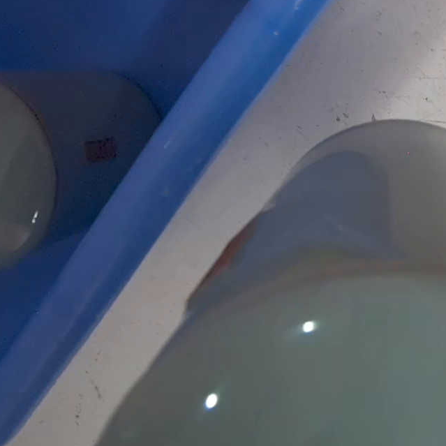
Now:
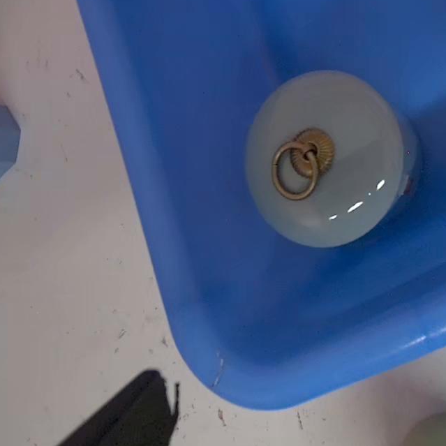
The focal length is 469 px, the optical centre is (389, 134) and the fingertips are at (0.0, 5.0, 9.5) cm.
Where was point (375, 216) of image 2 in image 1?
[33, 212]
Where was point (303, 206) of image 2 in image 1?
out of view
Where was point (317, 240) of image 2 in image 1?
out of view
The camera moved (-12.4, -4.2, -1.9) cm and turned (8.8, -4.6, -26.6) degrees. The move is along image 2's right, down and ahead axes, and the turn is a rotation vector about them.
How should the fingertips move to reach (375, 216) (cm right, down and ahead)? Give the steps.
Match in image 1: (33, 212)
Lens distortion: small
Corrected for the turn = (33, 212) rotated by (-8.8, 4.6, 26.6) degrees = (72, 125)
Shift in x = 72 - 375 = -303 px
Pixels from centre = 72 - 389 = -317 px
Depth = (focal length · move right - pixels from centre · move ahead) / shift = (469 · (-12.4) - (-317) · (-1.9)) / (-303) = (-5815.6 - 602.3) / (-303) = -6417.9 / (-303) = 21.2 cm
Right of the camera ≈ -0.6 cm
Down from the camera ≈ 3.5 cm
Offset = (right, down, depth) - fingertips = (-0.6, 3.5, 21.2) - (0.0, 5.0, 9.5) = (-0.6, -1.5, 11.7) cm
Between the fingers? no
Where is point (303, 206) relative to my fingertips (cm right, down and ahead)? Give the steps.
Match in image 1: out of view, so can't triangulate
Estimated depth ≈ 21.8 cm
Right of the camera ≈ -4.0 cm
Down from the camera ≈ 3.1 cm
Offset = (right, down, depth) - fingertips = (-4.0, 3.1, 21.8) - (0.0, 5.0, 9.5) = (-4.0, -1.9, 12.3) cm
Between the fingers? no
